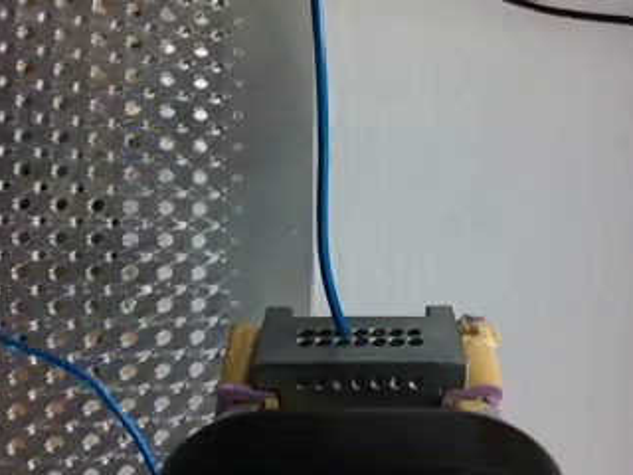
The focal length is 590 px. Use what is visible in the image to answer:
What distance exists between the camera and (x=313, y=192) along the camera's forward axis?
39.7 centimetres

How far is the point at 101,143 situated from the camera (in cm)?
37.2

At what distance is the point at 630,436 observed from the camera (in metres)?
0.437

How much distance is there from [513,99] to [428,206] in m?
0.104

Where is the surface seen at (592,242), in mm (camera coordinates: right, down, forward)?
(208, 4, 438)

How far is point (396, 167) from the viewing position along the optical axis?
1.343ft

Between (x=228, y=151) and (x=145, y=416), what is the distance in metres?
0.171

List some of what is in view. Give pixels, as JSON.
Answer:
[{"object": "black connector", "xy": [359, 347]}, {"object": "blue cable", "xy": [321, 149]}]

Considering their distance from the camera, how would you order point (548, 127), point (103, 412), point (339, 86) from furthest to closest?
point (548, 127) > point (339, 86) > point (103, 412)

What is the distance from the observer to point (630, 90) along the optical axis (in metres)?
0.453

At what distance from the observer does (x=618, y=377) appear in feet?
1.433

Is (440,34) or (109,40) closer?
(109,40)

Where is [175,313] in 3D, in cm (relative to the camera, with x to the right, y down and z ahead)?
(-8.7, 4.7, 37.4)

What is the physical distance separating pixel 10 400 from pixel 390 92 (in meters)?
0.304

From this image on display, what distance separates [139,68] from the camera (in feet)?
1.242

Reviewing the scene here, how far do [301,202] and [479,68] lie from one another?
164 millimetres

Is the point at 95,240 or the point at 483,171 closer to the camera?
the point at 95,240

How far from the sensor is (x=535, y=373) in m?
0.426
